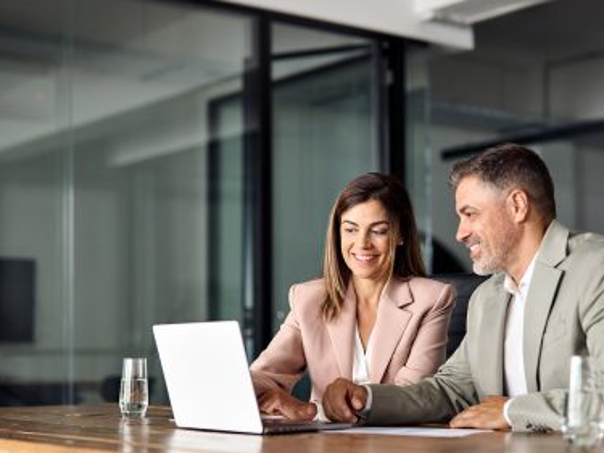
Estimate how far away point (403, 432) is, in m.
2.377
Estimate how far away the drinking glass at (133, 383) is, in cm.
288.3
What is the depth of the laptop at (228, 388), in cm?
236.3
